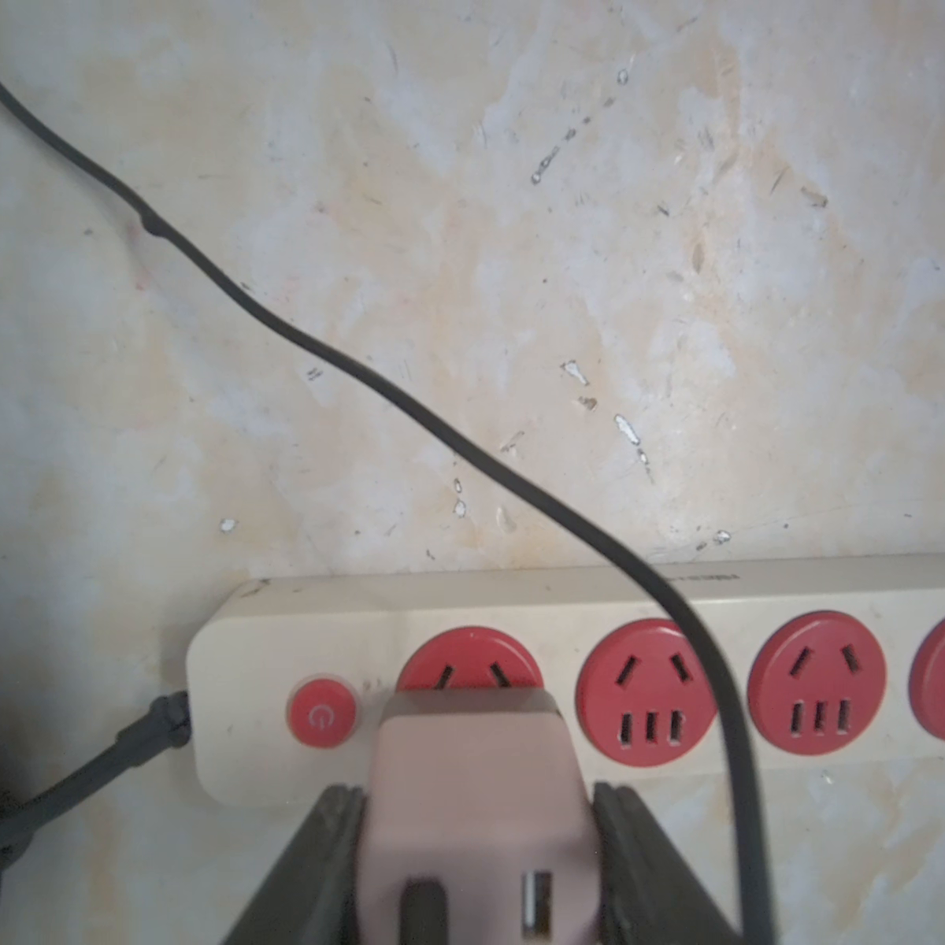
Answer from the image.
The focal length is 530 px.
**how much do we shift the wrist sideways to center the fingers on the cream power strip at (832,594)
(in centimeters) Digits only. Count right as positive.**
+9.1

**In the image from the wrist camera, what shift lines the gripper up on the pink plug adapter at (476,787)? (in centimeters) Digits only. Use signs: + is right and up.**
[+0.2, +1.2]

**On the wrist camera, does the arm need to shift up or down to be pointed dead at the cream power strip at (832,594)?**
up

